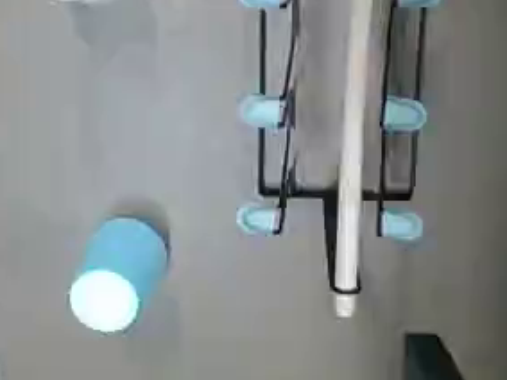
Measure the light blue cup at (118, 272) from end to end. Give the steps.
Actual span ≈ 10.1 cm
Endpoints: (91, 326), (144, 222)
Apparent span = √((144 - 91)² + (326 - 222)²) = 117 px
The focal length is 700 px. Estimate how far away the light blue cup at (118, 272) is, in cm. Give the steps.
Depth = focal length · actual span / apparent span = 700 · 10.1 / 117 = 60.4 cm
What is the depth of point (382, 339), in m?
0.639
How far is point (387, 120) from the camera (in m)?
0.422
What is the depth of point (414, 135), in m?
0.585
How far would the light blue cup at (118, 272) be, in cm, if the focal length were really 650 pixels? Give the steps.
Depth = focal length · actual span / apparent span = 650 · 10.1 / 117 = 56.1 cm
